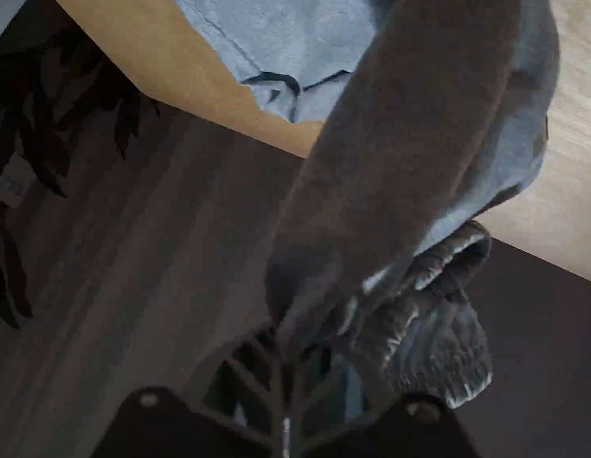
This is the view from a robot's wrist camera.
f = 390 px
**Question:** What depth does the camera see the point at (369, 240) at?
**Answer:** about 10.0 centimeters

**Question:** Along the viewing direction, how far away is the point at (538, 429)?
**Answer:** about 79.6 centimeters

**Question:** Checking: how far is the point at (99, 401) from my camera right now?
**Answer:** about 99.9 centimeters

**Question:** Which would the camera see as farther away: the point at (70, 107) or the point at (395, 452)?
**Answer:** the point at (70, 107)

**Question:** What's the camera depth reading for the point at (255, 215)?
**Answer:** about 102.5 centimeters

**Question:** How far off is the point at (70, 107) from the point at (538, 429)?
**Answer:** about 137.8 centimeters

**Question:** need distance the point at (255, 215) to the point at (99, 401)
**Answer:** about 66.2 centimeters

